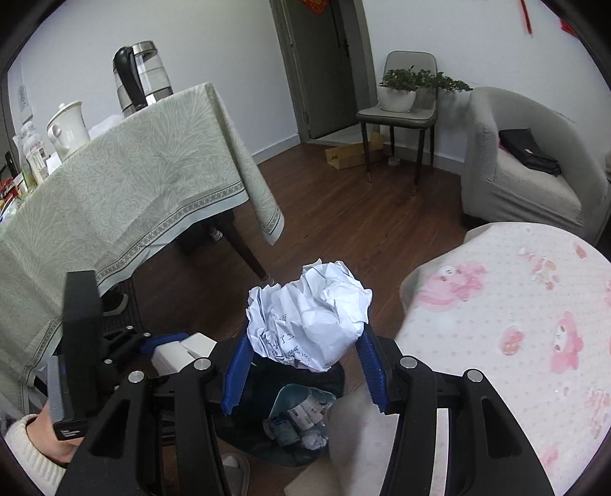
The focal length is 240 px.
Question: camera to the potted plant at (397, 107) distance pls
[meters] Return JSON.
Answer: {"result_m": 1.005}

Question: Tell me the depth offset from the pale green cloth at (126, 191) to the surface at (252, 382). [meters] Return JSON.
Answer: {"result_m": 0.159}

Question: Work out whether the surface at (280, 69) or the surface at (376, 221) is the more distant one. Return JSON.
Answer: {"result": "surface at (280, 69)"}

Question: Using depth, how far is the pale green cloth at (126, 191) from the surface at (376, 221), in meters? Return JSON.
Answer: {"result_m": 0.994}

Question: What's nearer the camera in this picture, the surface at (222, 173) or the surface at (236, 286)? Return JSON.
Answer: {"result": "surface at (222, 173)"}

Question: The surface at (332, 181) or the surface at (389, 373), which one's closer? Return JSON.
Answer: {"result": "surface at (389, 373)"}

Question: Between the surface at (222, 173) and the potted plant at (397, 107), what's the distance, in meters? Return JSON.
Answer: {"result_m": 1.082}

